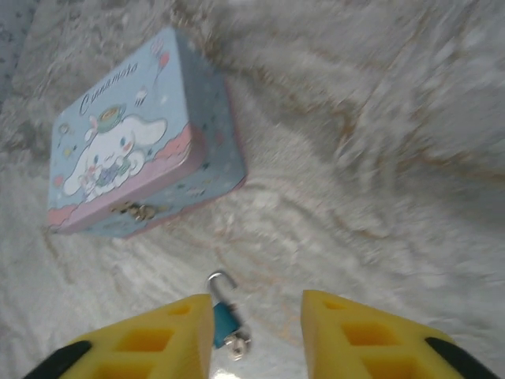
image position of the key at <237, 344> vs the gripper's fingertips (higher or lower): lower
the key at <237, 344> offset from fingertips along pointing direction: 87 millimetres
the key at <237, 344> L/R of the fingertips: left
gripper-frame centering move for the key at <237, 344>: 13 millimetres left, then 133 millimetres down
